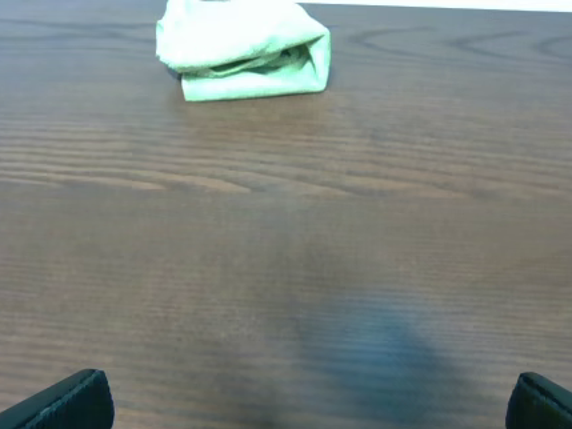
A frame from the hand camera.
Does the hand have to go higher or lower in its camera image to point at the cloth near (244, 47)? -> up
Give the horizontal offset in the image from the fingertips to the cloth. (Unit: m) Number only. Count right as positive. -> -0.051
Please estimate how far the cloth lies ahead of the gripper tips along its pointing axis. (Unit: m) Number only. -> 0.324
